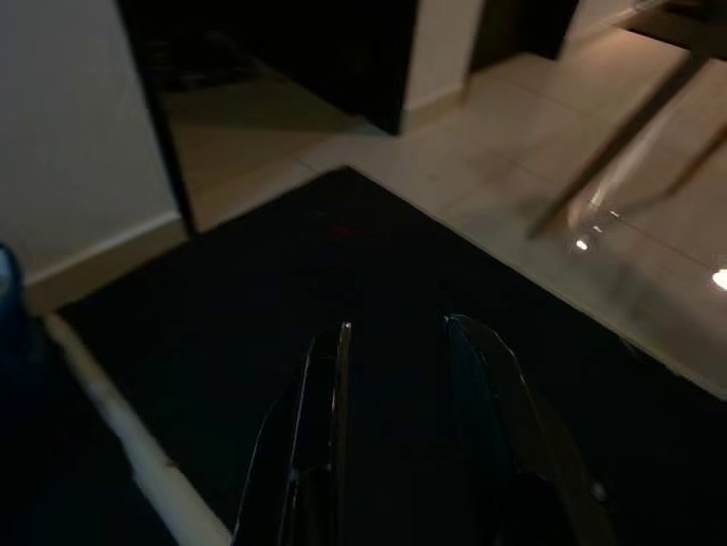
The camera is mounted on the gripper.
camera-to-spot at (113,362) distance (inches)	34.2
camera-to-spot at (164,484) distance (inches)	29.0
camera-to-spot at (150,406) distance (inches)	32.3
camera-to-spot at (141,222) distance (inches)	38.8
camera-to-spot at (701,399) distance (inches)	35.3
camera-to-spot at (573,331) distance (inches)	38.8
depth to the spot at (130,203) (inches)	37.1
